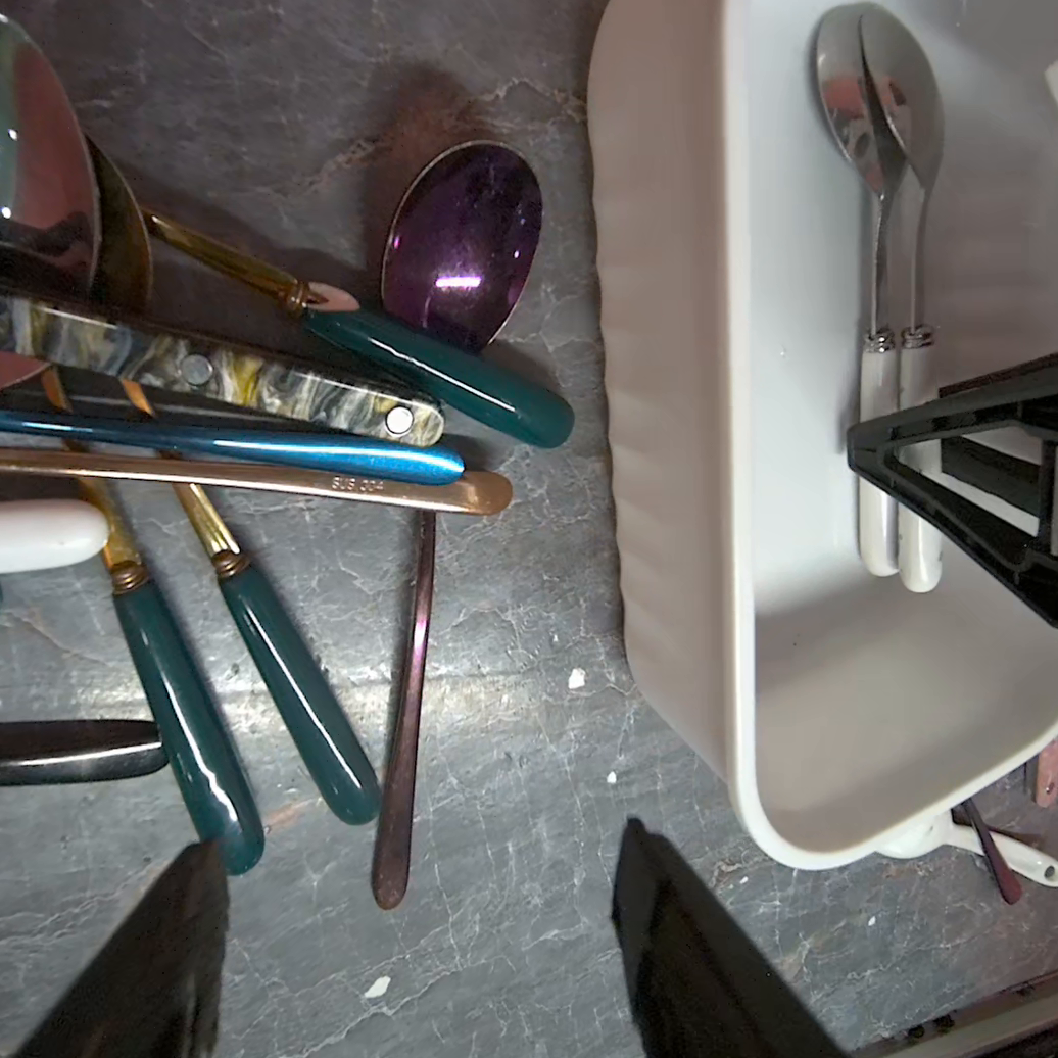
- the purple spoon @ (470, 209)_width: 35 mm
